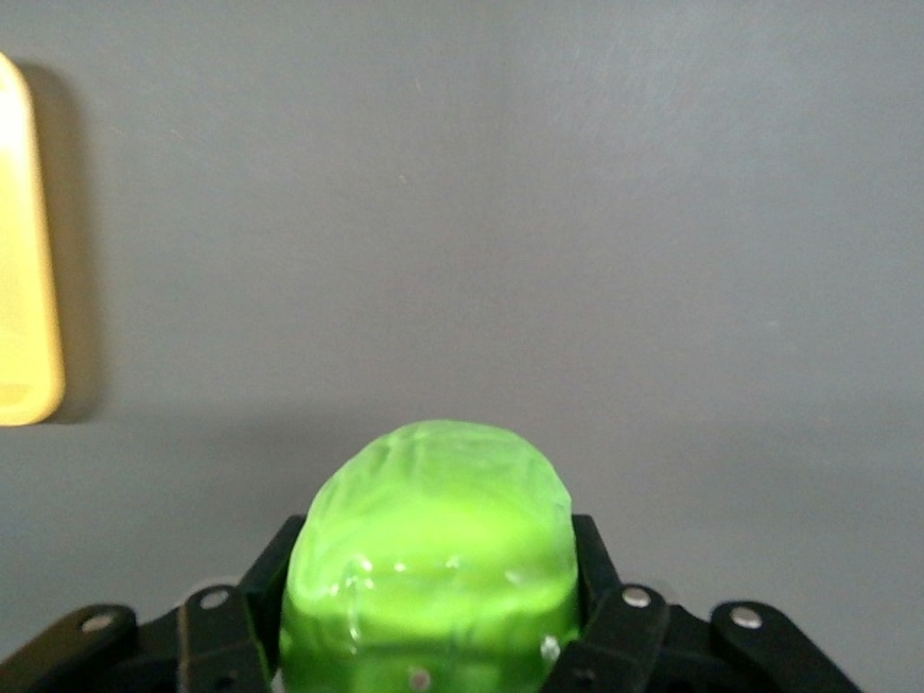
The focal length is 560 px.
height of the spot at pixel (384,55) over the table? ~0.0 cm.
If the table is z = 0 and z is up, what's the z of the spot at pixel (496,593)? ~30.5 cm.
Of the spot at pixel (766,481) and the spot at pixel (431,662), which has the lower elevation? The spot at pixel (766,481).
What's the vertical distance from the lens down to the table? ~41.7 cm.
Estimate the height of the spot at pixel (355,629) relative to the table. ~30.9 cm.
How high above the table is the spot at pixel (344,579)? ~30.3 cm.
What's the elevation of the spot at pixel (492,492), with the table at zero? ~28.7 cm.
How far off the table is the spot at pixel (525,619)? ~30.5 cm.
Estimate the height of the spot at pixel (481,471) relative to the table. ~27.9 cm.
